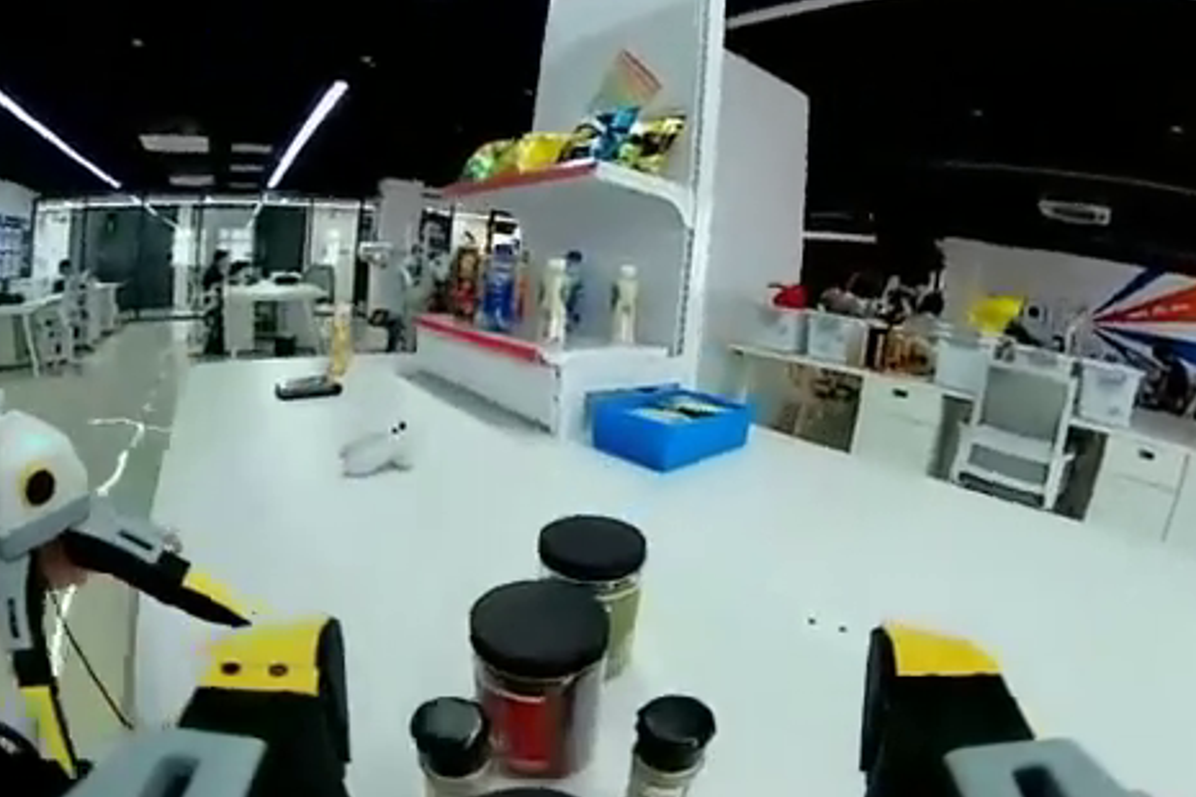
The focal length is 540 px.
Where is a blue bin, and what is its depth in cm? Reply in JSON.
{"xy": [672, 425], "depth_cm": 89.2}
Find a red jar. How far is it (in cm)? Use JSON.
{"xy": [538, 672], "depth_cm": 26.3}
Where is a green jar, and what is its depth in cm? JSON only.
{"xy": [595, 579], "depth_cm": 37.1}
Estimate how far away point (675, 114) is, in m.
1.203
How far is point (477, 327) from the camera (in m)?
1.289
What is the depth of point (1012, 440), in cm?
175.5
